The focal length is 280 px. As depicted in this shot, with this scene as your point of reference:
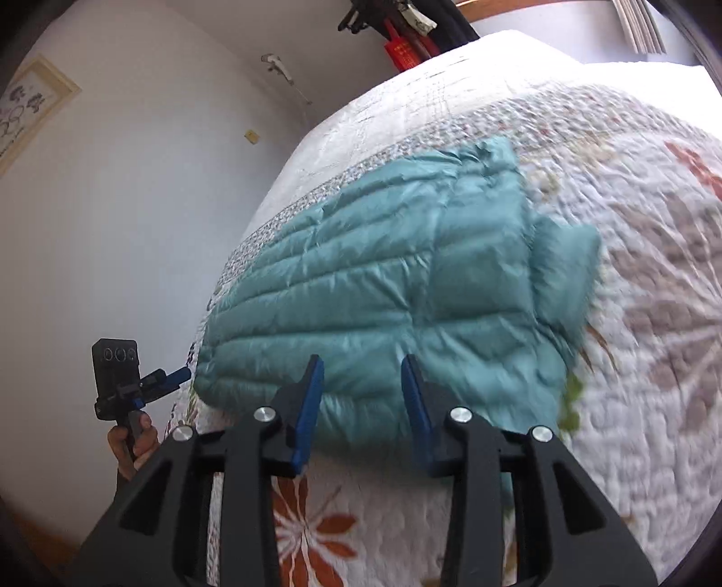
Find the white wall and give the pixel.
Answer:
[113, 151]

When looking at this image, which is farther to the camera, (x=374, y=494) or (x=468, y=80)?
(x=468, y=80)

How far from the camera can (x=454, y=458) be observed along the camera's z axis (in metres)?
0.063

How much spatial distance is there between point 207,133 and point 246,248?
3.614 feet

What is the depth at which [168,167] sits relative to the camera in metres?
1.025

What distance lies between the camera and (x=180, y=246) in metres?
1.089

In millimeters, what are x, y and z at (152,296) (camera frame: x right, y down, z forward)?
(-943, -6, 963)

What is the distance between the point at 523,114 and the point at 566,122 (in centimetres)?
7.1

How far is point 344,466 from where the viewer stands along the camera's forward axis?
0.606 feet

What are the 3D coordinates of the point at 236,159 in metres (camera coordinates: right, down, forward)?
(-0.752, -0.814, 1.352)

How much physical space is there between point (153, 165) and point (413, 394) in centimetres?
153.7

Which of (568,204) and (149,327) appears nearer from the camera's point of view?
(568,204)

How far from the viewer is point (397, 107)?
0.565 meters

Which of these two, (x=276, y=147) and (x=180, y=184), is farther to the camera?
(x=276, y=147)

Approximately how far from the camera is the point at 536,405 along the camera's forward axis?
10.9 centimetres

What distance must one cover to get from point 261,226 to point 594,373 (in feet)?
2.550

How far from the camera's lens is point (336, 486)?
0.177m

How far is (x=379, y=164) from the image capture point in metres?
0.439
